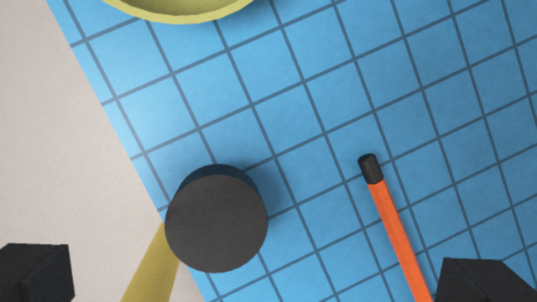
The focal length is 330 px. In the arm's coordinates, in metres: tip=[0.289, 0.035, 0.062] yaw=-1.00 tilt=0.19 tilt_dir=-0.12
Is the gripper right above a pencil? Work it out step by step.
Pencil: pixel (394, 226)
Where the gripper would land: (247, 226)
Offset right in the picture ~ 0.075 m
Offset up in the picture ~ -0.007 m
Picture right, in the arm's axes = (cos(yaw), sin(yaw)) = (cos(-1.00), sin(-1.00)) = (0.540, -0.841)
Picture up, in the arm's axes = (-sin(yaw), cos(yaw)) = (0.841, 0.540)
Move = offset right * picture right + offset up * picture up = 0.075 * (0.540, -0.841) + (-0.007) * (0.841, 0.540) = (0.035, -0.067) m
New position = tip + move = (0.289, 0.035) + (0.035, -0.067) = (0.324, -0.032) m
Distance to move = sqrt(0.035**2 + (-0.067)**2) = 0.076 m
Lined up (within 0.02 m)? 0.076 >= 0.02, so no
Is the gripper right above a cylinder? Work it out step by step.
Cylinder: pixel (216, 219)
Where the gripper would land: (247, 226)
Offset right in the picture ~ -0.013 m
Offset up in the picture ~ 0.004 m
Picture right, in the arm's axes = (cos(yaw), sin(yaw)) = (cos(-1.00), sin(-1.00)) = (0.540, -0.841)
Picture up, in the arm's axes = (-sin(yaw), cos(yaw)) = (0.841, 0.540)
Move = offset right * picture right + offset up * picture up = -0.013 * (0.540, -0.841) + 0.004 * (0.841, 0.540) = (-0.004, 0.013) m
New position = tip + move = (0.289, 0.035) + (-0.004, 0.013) = (0.285, 0.048) m
Distance to move = sqrt((-0.004)**2 + 0.013**2) = 0.014 m
Lined up (within 0.02 m)? 0.014 < 0.02, so yes
